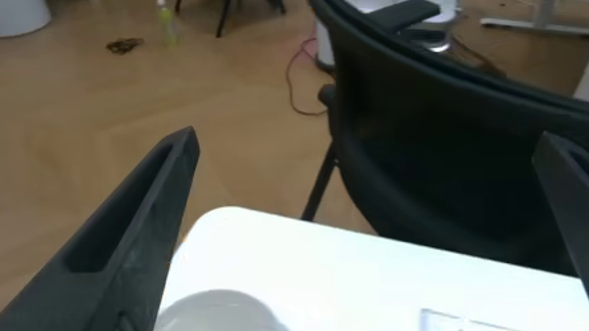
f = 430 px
What's the additional depth of pixel (194, 47) compared with pixel (226, 133)? Give it in meters.
Roughly 0.52 m
Estimate the distance from the camera to pixel (229, 254). Give it in meters.
Roughly 0.36 m
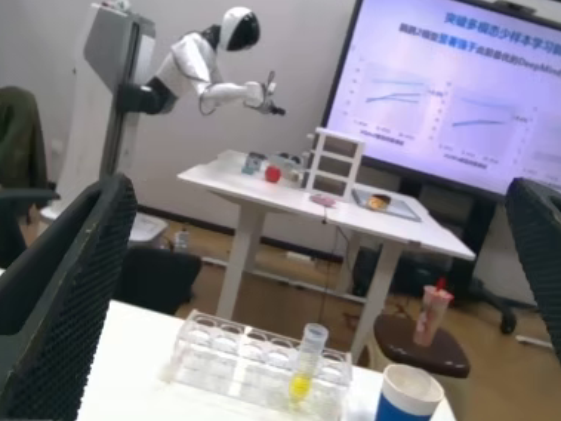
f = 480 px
What's the additional depth of pixel (51, 150) compared with pixel (351, 54)? Give it in meters.
Roughly 0.62 m
Estimate the distance from the camera to pixel (126, 100). Give it in meters.
Roughly 2.23 m
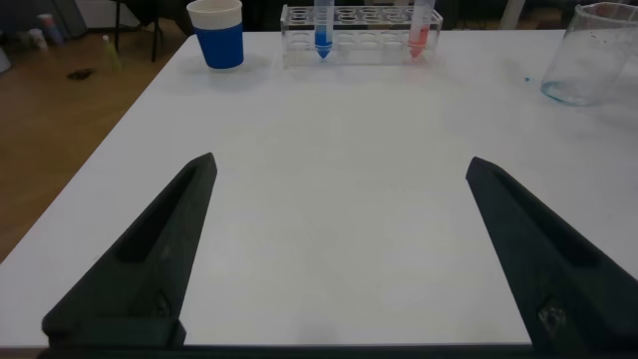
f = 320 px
What's the additional depth of pixel (336, 25) compared with pixel (225, 147)? Give it in meters.
Roughly 0.14 m
Estimate the distance from the camera to pixel (195, 16). Give it in meters.
Roughly 0.44 m
